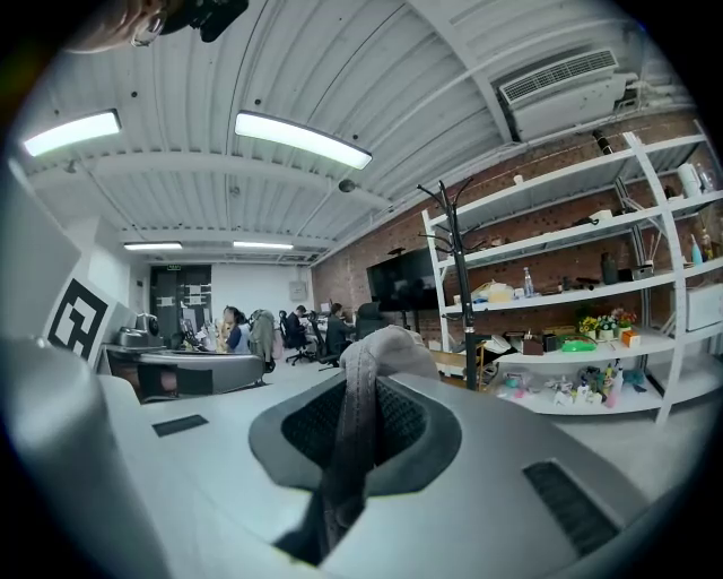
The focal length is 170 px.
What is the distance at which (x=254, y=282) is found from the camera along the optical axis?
4391 mm

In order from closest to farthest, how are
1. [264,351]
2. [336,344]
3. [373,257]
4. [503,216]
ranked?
[503,216], [264,351], [336,344], [373,257]

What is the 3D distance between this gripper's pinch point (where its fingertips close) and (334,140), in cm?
165.1

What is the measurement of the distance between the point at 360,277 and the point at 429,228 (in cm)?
202.9

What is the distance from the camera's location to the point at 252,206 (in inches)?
91.73

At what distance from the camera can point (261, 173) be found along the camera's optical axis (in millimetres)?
1557

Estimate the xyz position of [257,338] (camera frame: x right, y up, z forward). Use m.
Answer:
(-1.321, -0.659, 1.910)

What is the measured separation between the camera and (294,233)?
3595 mm

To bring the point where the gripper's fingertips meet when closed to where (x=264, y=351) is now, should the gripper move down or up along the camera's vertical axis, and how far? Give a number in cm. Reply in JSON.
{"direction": "down", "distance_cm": 75.3}

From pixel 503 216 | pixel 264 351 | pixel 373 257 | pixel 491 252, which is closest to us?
pixel 491 252

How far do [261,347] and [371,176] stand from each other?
2686 millimetres

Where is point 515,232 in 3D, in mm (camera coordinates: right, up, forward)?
(1591, 559, 1370)

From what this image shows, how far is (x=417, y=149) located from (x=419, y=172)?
44.3cm

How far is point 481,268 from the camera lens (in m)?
1.682

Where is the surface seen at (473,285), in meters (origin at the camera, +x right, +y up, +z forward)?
(1.288, 0.010, 1.760)

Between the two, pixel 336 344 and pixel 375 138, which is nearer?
pixel 375 138

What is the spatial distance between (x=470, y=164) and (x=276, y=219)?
3.172 m

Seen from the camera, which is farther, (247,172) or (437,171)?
(437,171)

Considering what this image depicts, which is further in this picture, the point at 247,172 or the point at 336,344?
the point at 336,344

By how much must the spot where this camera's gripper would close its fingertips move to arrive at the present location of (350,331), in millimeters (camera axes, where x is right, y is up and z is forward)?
(-151, -595, 2277)

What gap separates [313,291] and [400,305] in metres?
3.744

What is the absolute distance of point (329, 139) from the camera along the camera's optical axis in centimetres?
113.2

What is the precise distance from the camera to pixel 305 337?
335.2 cm

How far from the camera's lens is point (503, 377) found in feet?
4.205

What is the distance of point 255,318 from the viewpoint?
2035 mm

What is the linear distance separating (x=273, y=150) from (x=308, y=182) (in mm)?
558

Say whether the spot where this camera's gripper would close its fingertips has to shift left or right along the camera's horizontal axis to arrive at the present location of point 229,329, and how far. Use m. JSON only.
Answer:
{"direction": "left", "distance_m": 1.574}
